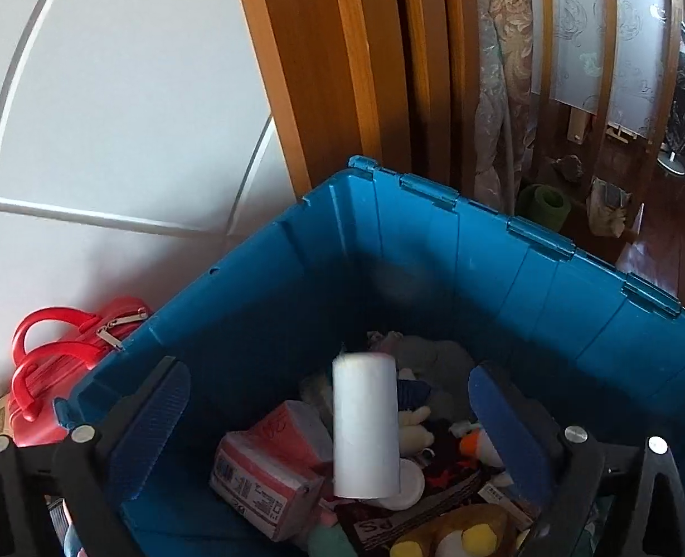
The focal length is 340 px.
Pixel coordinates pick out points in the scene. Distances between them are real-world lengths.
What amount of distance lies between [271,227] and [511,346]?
0.953ft

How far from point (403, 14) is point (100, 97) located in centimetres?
48.8

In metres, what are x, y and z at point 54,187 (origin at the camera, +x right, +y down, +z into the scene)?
(-0.387, -0.119, 0.327)

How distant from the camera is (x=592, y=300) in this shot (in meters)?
0.243

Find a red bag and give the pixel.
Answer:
(60, 366)

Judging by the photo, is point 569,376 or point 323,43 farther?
point 323,43

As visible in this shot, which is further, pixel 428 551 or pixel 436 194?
pixel 436 194

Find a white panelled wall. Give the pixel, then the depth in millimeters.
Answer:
(77, 110), 302 millimeters

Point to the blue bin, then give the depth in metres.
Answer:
[523,277], 0.289 metres

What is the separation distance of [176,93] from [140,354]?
0.362 meters

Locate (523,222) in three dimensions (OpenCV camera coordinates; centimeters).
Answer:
(15.9, -4.8, 26.9)

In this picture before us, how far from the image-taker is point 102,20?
257mm

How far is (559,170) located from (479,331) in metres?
1.132

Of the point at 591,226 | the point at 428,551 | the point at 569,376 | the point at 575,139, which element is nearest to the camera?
the point at 428,551

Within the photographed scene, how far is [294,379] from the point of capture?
0.436m

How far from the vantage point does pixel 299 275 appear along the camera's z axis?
37.8 centimetres

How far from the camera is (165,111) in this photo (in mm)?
398

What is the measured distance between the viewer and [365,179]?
1.186ft

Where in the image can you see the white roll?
[364,426]

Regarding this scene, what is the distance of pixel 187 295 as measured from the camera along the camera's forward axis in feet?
0.936

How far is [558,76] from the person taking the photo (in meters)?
0.846
